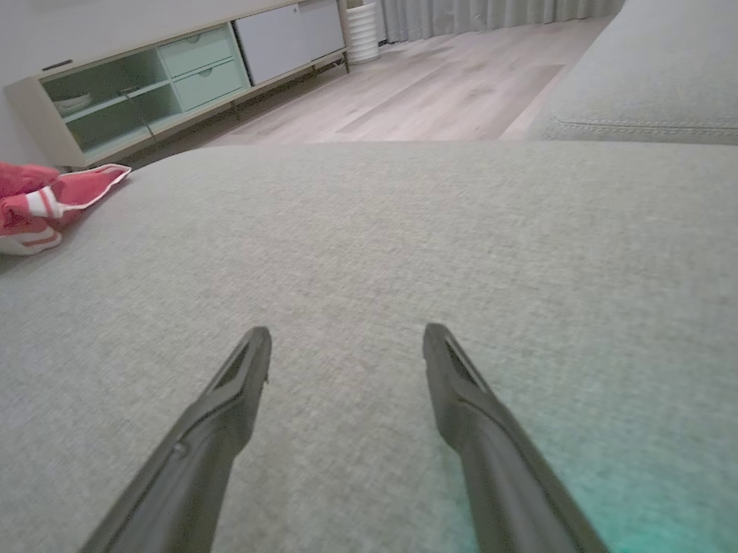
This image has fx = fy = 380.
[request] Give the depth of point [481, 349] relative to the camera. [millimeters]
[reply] 112 mm.
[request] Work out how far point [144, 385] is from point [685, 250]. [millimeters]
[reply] 193 mm.
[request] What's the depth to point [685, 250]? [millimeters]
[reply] 132 mm.
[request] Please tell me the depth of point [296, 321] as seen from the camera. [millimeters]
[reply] 139 mm.
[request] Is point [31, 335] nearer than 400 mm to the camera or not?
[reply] Yes.
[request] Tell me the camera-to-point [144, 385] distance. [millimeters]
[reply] 129 mm.
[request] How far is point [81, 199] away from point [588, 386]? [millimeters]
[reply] 398 mm.
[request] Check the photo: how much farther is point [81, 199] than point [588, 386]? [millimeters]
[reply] 226 mm.
